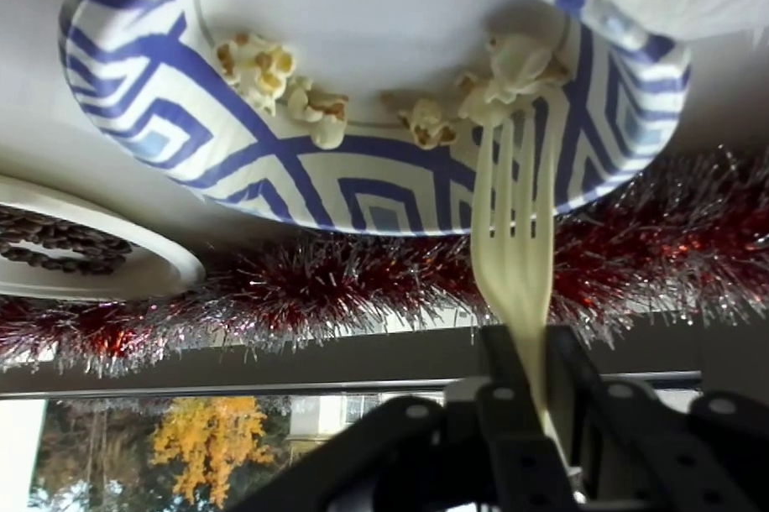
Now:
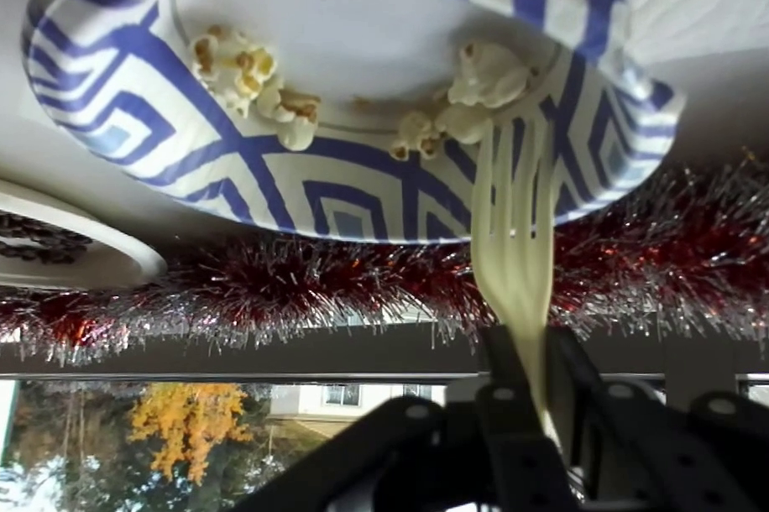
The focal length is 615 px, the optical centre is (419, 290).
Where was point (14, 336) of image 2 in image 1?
[52, 350]
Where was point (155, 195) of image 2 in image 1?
[196, 199]
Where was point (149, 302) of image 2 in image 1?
[187, 310]
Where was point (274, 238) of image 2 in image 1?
[312, 240]
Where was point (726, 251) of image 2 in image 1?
out of view
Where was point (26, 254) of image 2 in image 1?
[67, 266]
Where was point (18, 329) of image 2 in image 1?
[56, 342]
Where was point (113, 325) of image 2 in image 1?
[150, 335]
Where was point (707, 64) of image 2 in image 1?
[753, 39]
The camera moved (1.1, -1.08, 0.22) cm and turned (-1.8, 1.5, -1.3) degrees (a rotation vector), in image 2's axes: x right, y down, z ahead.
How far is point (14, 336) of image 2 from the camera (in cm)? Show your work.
In image 1: (52, 350)
Lens distortion: small
Corrected for the turn = (52, 350) rotated by (1.8, -1.5, 1.3) degrees = (30, 323)
Shift in x = 30 − 14 = 16 px
Pixels from centre = 30 − 419 = -389 px
Depth = (focal length × move right − pixels from centre × move ahead) ÷ shift = (615 × 1.1 − (-389) × 0.22) ÷ 16 = (676.5 − (-85.58)) ÷ 16 = 762.08 ÷ 16 = 47.6 cm
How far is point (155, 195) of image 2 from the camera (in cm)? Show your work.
In image 1: (196, 199)
Lens distortion: small
Corrected for the turn = (196, 199) rotated by (1.8, -1.5, 1.3) degrees = (179, 173)
Shift in x = 179 − 155 = 24 px
Pixels from centre = 179 − 419 = -240 px
Depth = (focal length × move right − pixels from centre × move ahead) ÷ shift = (615 × 1.1 − (-240) × 0.22) ÷ 24 = (676.5 − (-52.8)) ÷ 24 = 729.3 ÷ 24 = 30.4 cm
